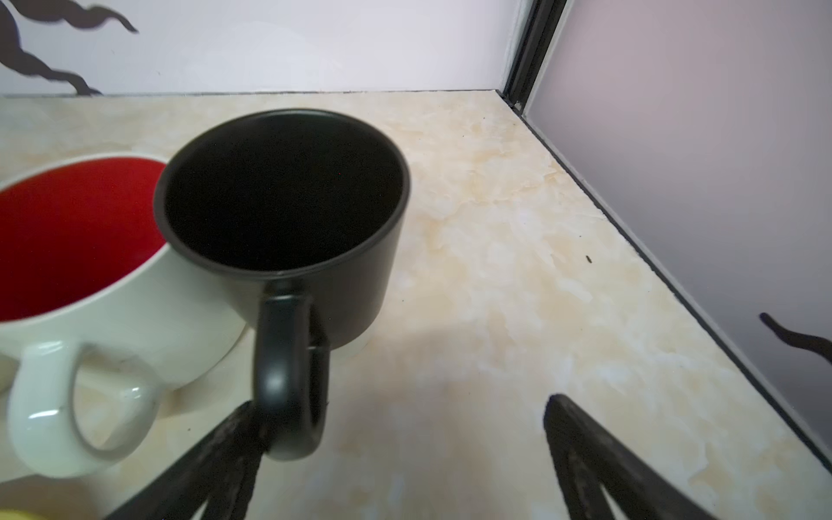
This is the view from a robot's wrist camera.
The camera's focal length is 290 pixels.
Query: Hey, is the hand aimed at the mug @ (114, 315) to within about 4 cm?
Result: nope
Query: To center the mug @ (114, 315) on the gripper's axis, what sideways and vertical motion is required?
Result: 10.0 cm to the left, then 2.2 cm up.
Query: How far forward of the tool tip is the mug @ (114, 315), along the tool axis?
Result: Approximately 2.0 cm.
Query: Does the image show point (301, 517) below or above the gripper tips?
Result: Below.
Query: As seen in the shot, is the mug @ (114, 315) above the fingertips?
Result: Yep.
